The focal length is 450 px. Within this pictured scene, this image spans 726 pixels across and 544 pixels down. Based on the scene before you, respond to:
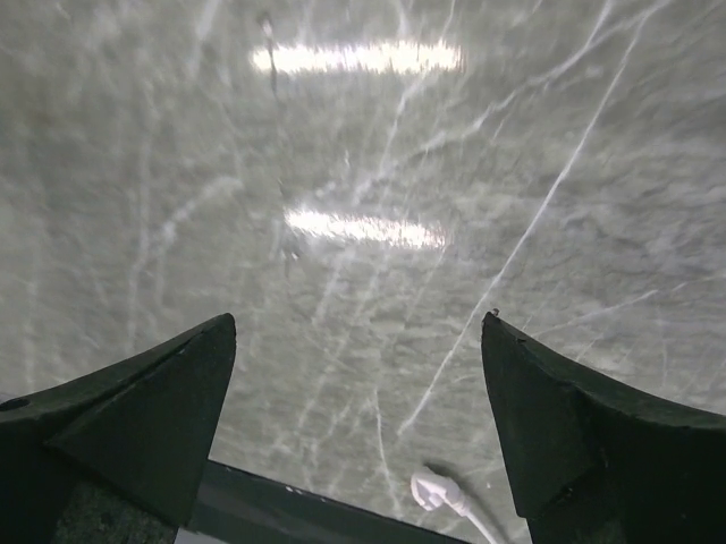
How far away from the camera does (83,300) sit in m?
0.46

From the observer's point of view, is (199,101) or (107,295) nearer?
(199,101)

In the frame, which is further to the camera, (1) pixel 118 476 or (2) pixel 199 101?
(2) pixel 199 101

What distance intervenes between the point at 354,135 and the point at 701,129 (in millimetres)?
197

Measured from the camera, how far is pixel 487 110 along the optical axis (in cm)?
26.4

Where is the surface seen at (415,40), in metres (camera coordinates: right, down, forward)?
(0.026, -0.136, 0.263)

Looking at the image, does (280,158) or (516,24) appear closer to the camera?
(516,24)

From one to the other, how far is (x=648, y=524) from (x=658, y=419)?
0.047 ft

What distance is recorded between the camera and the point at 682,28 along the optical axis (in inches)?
8.68

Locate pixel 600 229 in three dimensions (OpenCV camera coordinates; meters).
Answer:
(0.138, -0.024, 0.267)

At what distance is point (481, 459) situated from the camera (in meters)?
0.36

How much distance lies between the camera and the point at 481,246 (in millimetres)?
295

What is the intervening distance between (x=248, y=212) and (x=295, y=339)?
0.370 ft

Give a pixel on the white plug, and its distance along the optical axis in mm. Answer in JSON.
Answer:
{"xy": [437, 490], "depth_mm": 358}

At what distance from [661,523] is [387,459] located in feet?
1.19

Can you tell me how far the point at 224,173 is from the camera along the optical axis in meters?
0.34

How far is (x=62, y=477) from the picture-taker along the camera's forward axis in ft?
0.23

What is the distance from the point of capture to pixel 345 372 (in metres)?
0.37
